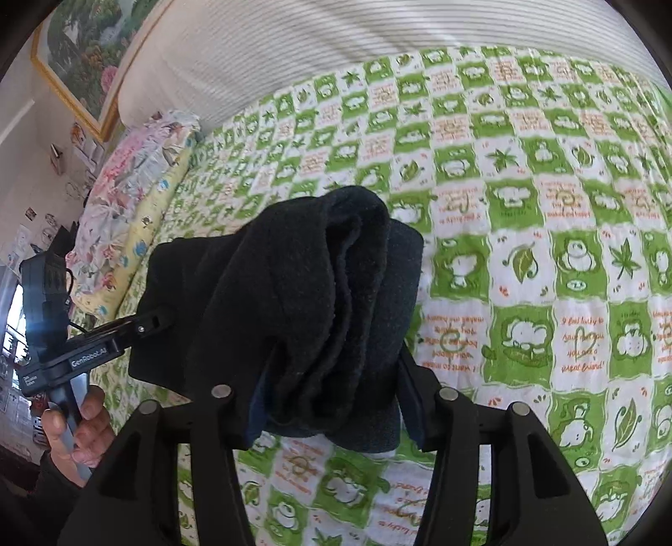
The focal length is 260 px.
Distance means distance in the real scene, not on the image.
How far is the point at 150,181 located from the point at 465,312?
58.5 cm

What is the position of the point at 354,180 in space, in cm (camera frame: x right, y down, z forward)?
(2.0, -9.4, 23.8)

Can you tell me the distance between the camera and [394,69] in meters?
0.243

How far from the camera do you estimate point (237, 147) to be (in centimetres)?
40.8

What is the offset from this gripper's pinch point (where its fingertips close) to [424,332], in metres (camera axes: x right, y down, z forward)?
(0.051, -0.005, 0.011)

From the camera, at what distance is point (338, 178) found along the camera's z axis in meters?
0.251

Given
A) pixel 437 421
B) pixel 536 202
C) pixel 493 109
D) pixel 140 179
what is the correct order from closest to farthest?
1. pixel 437 421
2. pixel 536 202
3. pixel 493 109
4. pixel 140 179

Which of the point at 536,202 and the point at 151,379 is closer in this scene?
the point at 536,202

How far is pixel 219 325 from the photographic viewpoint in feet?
0.420

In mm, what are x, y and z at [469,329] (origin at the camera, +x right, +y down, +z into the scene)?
(75, 29, 126)

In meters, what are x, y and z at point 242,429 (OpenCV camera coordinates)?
(-0.027, 0.045, 0.064)

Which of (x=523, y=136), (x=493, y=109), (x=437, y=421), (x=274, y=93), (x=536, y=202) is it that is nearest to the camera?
(x=437, y=421)

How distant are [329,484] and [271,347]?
0.315 feet

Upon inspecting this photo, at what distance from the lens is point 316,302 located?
0.094 metres

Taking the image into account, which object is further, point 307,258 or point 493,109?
point 493,109

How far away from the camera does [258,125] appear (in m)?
0.377

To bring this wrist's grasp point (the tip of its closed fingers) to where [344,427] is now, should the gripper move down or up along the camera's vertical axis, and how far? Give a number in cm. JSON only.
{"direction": "down", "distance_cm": 2.9}

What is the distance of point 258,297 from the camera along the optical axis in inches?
4.34

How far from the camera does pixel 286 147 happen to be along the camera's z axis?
1.069 feet

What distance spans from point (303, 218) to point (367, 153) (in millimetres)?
184

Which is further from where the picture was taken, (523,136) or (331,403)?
(523,136)

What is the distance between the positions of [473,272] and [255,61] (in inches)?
17.93

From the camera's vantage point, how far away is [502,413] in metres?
0.066

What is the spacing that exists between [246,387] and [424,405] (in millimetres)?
59

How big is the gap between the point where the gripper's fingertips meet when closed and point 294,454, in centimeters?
8.6

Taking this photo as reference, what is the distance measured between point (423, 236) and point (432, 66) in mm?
238

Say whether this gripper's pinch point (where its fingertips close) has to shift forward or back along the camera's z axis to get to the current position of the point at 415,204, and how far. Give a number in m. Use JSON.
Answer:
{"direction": "forward", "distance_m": 0.056}
